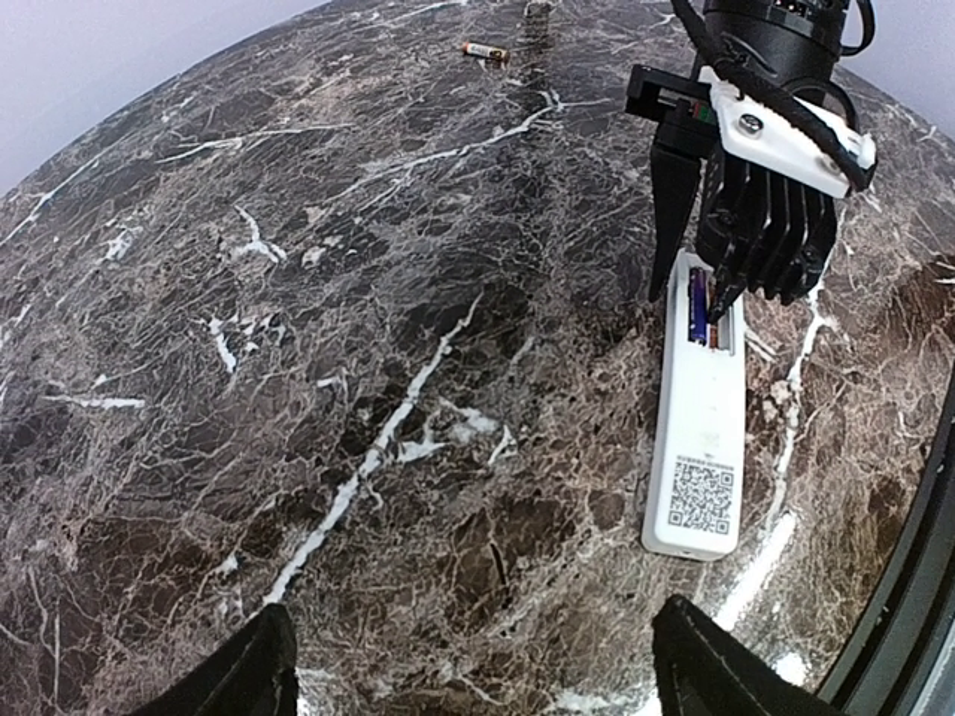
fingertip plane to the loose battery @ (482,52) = 0.403 m
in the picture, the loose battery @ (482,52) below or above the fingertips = above
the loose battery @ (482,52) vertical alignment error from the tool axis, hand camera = 0.172 m up
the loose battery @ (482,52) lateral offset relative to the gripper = 0.011 m to the right
